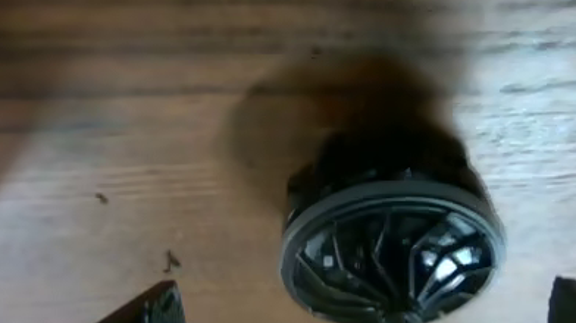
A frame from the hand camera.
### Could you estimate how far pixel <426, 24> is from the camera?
Maybe 9.0 cm.

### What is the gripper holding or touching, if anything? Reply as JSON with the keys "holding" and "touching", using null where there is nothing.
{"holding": null, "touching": null}

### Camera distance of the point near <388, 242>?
9.8 cm or so.

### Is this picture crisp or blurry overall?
Blurry overall

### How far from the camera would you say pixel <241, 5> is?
Pixel <241, 5> sits about 9.0 cm away.

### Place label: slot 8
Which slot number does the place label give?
Slot 8

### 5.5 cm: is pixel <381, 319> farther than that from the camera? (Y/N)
Y

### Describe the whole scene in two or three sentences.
A glossy black object with a round rim and rib-like lines across its face sits on a wooden surface with visible grain. A few small dark specks lie on the wood to the left, and dark tips poke in at the bottom corners. A soft shadow falls on the wood behind the object.

